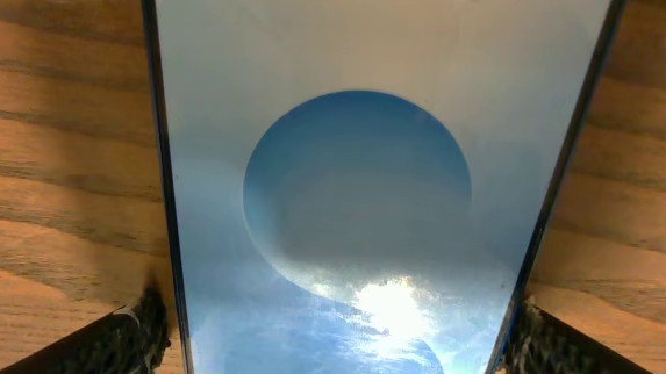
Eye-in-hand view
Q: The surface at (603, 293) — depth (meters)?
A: In this image, the depth of the surface at (603, 293) is roughly 0.091 meters.
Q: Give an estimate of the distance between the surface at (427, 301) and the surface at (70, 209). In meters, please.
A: The direct distance between the surface at (427, 301) and the surface at (70, 209) works out to 0.083 meters.
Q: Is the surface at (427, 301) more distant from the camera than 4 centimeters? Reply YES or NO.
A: YES
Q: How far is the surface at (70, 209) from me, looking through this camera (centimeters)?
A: Along the camera's viewing axis, the surface at (70, 209) is 8.4 centimeters out.
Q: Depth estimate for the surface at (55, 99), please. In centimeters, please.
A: In camera coordinates, the surface at (55, 99) has a depth of 7.5 centimeters.
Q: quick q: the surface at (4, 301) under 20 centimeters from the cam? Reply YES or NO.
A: YES
